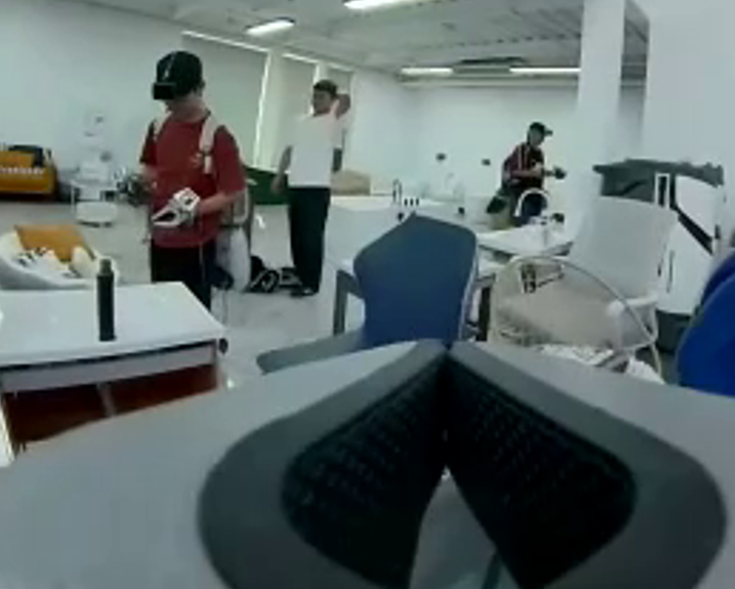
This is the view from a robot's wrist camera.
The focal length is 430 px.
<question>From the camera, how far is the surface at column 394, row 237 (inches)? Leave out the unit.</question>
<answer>53</answer>
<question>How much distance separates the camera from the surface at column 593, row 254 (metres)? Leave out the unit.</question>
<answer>1.68</answer>
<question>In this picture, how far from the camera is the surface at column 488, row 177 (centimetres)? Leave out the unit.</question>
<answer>558</answer>
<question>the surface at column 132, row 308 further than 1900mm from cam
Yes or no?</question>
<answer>no</answer>
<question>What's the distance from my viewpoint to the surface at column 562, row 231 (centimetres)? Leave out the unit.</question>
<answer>251</answer>
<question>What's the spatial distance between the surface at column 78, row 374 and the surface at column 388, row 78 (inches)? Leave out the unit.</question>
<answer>223</answer>
